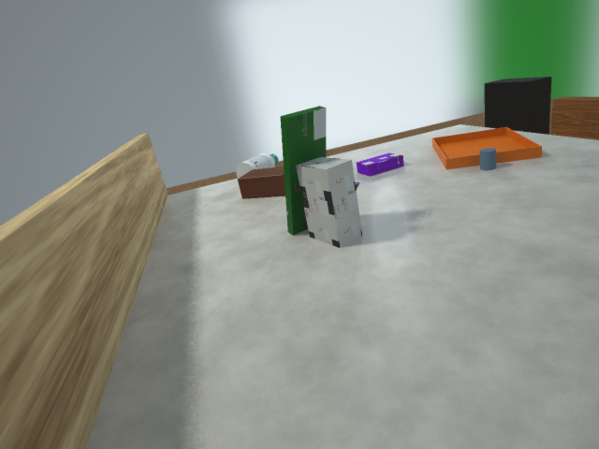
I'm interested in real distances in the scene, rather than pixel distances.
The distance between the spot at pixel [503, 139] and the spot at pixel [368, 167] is 312mm.
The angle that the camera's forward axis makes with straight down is 69°.
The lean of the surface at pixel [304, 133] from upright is 14°.
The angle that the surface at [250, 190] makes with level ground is 90°.
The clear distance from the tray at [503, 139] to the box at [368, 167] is 72mm.
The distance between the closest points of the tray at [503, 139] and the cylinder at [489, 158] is 11mm.
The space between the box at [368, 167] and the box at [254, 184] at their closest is 125mm.
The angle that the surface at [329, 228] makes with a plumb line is 0°.
